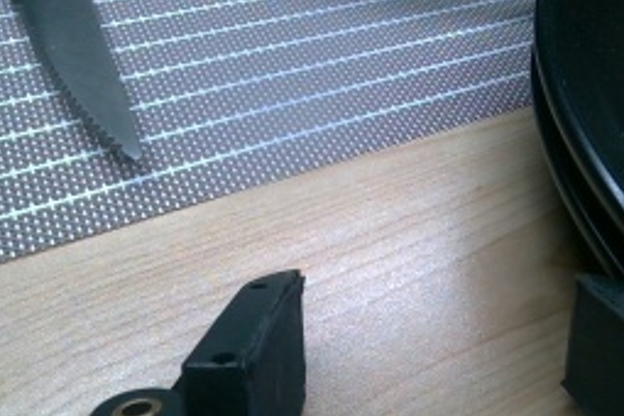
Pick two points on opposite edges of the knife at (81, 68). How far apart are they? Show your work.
Actual size ~ 1.6 cm
Edge pixels: (57, 80), (110, 55)
Size in pixels = sqrt((110 - 57)**2 + (80 - 55)**2) = 59 px
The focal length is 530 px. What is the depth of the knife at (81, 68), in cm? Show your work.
Depth = focal length * actual size / size in pixels = 530 * 1.6 / 59 = 14.4 cm
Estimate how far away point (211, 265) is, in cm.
12.0
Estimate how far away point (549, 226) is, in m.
0.138
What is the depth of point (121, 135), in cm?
12.7
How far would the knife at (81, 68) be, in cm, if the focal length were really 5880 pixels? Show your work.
Depth = focal length * actual size / size in pixels = 5880 * 1.6 / 59 = 159.5 cm
